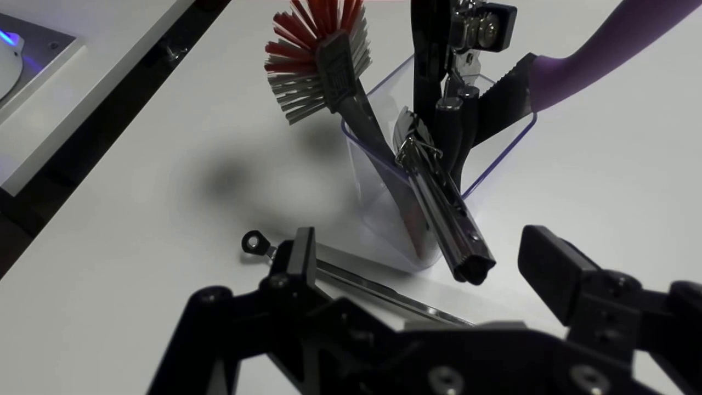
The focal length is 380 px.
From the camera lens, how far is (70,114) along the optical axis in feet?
1.689

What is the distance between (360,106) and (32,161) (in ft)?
1.551

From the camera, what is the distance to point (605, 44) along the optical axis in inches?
7.25

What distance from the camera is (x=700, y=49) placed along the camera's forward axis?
1.567 feet

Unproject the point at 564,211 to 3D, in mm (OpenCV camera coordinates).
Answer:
(231, 15, 396)

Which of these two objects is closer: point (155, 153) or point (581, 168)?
point (581, 168)

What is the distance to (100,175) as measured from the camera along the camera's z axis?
1.551 feet

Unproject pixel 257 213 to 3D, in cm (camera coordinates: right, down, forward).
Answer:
(-10.0, 1.9, 42.8)

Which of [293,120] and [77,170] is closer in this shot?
[293,120]

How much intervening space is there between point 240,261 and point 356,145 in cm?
21.2

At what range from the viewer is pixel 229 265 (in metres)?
0.403

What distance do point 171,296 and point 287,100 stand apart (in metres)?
0.269

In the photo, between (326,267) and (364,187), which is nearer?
(364,187)

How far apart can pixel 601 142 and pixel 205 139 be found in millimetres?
477

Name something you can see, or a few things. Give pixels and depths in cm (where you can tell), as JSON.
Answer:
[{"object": "brush", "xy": [335, 66], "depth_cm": 22.8}, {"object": "clear holder", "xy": [379, 214]}]

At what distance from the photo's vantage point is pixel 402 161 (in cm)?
25.9

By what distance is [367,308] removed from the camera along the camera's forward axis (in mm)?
368

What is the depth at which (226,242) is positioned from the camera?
1.361 ft
